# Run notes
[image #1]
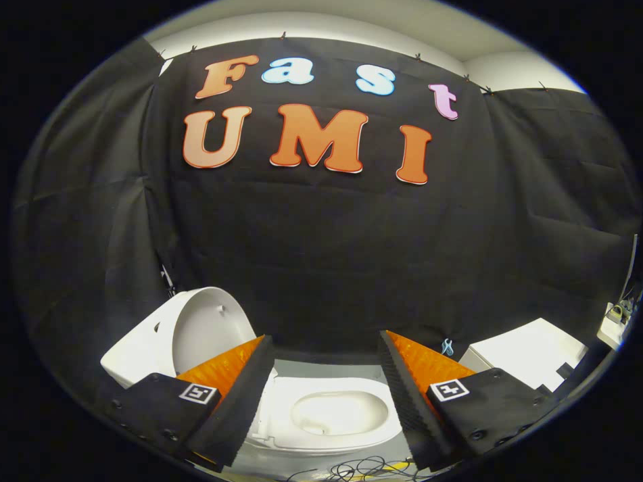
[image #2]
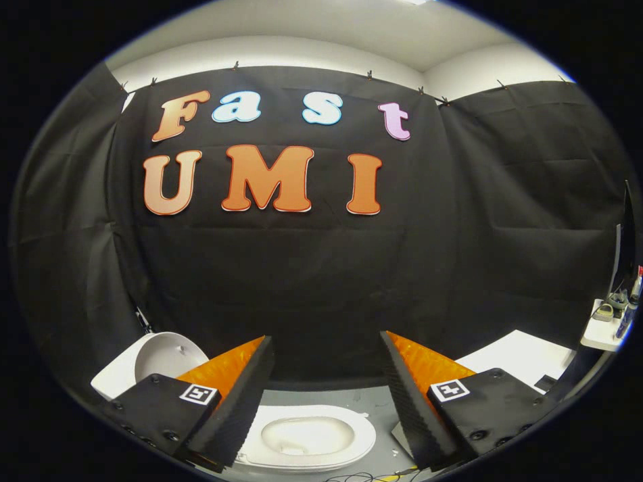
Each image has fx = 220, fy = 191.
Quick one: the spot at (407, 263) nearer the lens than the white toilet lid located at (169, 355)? No.
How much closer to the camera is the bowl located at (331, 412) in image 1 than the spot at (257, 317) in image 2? 44.8 centimetres.
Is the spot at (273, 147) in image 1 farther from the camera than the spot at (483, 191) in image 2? No.
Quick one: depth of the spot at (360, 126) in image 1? 87.0 centimetres.
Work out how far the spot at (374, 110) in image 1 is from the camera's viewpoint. 86.1 centimetres.
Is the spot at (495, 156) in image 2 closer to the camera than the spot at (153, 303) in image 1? No.
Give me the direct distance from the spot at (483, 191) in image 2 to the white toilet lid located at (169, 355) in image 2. 161.2 centimetres.
